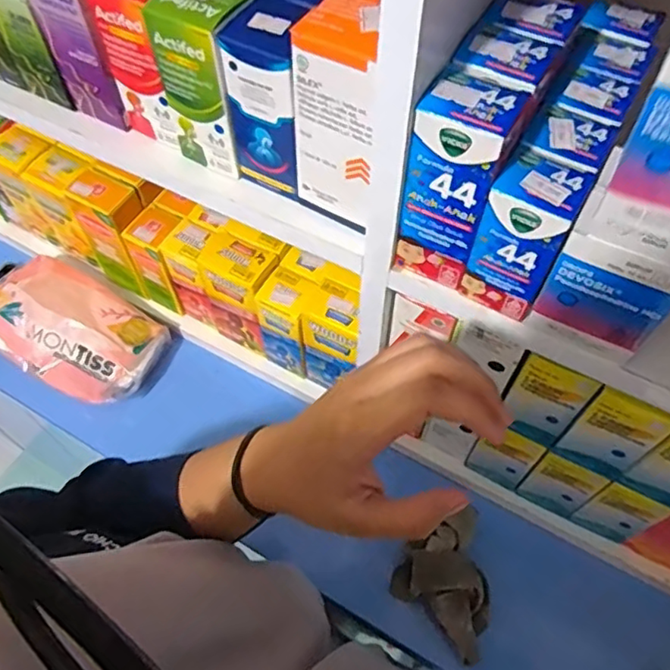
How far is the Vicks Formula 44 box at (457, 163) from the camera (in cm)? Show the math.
Edges: (485, 81), (403, 269)
True span ≈ 11.1 cm
Span in pixels = sqrt((485 - 403)^2 + (269 - 81)^2) = 205 px
Focal length ≈ 600 px
Distance = focal length * true span / span in pixels = 600 * 11.1 / 205 = 32.5 cm
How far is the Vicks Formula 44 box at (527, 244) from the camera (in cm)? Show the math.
Edges: (554, 161), (483, 305)
True span ≈ 8.6 cm
Span in pixels = sqrt((554 - 483)^2 + (305 - 161)^2) = 161 px
Distance = focal length * true span / span in pixels = 600 * 8.6 / 161 = 32.0 cm
